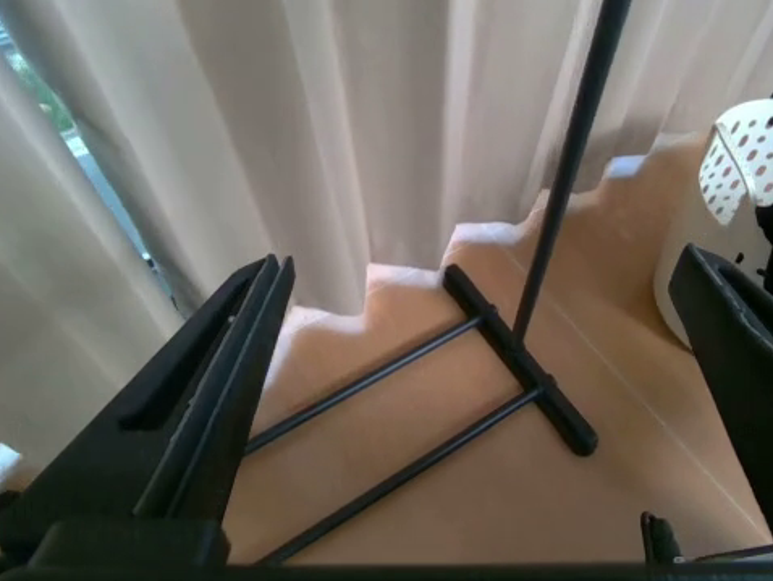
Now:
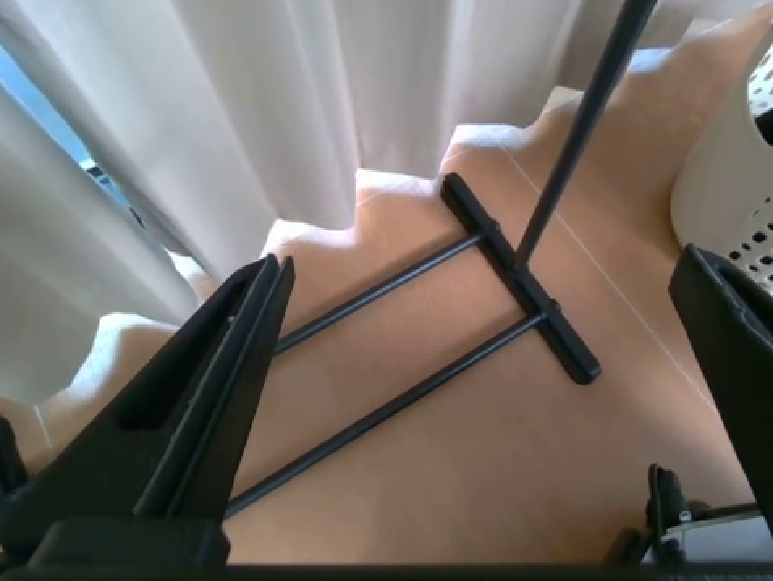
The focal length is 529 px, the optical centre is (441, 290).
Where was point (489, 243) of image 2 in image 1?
[487, 325]
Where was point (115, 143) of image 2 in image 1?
[168, 227]
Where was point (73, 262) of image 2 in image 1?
[115, 337]
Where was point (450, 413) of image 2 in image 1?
[454, 485]
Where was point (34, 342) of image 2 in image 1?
[70, 414]
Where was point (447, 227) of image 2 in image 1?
[449, 313]
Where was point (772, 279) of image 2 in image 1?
hidden
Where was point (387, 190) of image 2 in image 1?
[395, 281]
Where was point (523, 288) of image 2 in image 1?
[520, 365]
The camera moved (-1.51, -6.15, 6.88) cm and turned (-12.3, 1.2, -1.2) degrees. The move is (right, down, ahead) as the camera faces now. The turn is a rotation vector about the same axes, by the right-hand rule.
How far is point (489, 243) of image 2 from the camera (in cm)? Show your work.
Match in image 1: (487, 325)
Lens distortion: small
With the camera's turn undone = (487, 325) rotated by (12.3, -1.2, 1.2) degrees = (477, 212)
Parallax in y = 212 - 243 = -31 px
Pixels from centre = 212 - 290 = -78 px
Depth = (focal length * move down - pixels from centre * move ahead) / parallax = (529 * (-6.15) - (-78) * 6.88) / (-31) = (-3253.35 - (-536.64)) / (-31) = -2716.71 / (-31) = 87.6 cm
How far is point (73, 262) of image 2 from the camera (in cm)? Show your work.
Match in image 1: (115, 337)
Lens distortion: small
With the camera's turn undone = (115, 337) rotated by (12.3, -1.2, 1.2) degrees = (98, 216)
Parallax in y = 216 - 262 = -46 px
Pixels from centre = 216 - 290 = -74 px
Depth = (focal length * move down - pixels from centre * move ahead) / parallax = (529 * (-6.15) - (-74) * 6.88) / (-46) = (-3253.35 - (-509.12)) / (-46) = -2744.23 / (-46) = 59.7 cm
